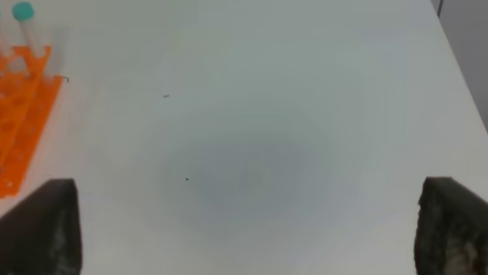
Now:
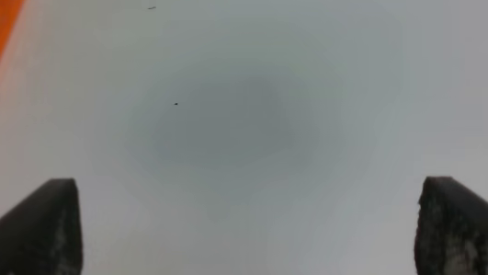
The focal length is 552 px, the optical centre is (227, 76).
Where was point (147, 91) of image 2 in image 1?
[161, 169]
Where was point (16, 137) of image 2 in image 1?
hidden
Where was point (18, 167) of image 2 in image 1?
hidden
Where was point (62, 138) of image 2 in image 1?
[90, 210]
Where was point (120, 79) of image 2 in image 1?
[139, 158]
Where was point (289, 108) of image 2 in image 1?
[280, 185]
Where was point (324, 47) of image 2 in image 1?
[311, 131]
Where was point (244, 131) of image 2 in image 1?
[243, 204]
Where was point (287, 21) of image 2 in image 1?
[280, 108]
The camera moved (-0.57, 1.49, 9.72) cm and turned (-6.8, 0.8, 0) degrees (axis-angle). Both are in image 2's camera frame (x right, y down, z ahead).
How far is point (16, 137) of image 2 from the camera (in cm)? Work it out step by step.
Same point in image 1: hidden, so can't triangulate
Depth by eye ~ 45.4 cm
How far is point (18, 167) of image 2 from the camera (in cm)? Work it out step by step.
Same point in image 1: hidden, so can't triangulate
Depth by eye ~ 43.5 cm
